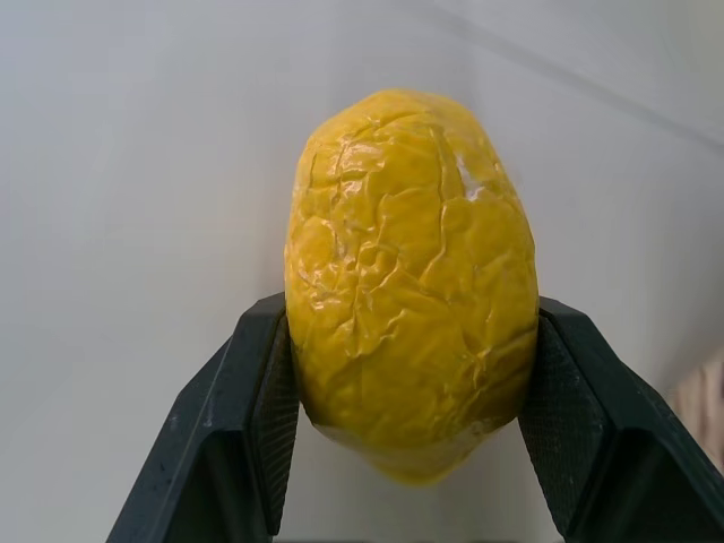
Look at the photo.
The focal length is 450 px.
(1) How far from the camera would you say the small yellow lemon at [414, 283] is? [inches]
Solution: Approximately 2.7 in.
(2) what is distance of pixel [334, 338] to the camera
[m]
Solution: Approximately 0.071 m.
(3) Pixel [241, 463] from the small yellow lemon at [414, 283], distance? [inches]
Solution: Approximately 1.4 in.
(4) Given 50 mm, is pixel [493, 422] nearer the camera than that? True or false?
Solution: False.
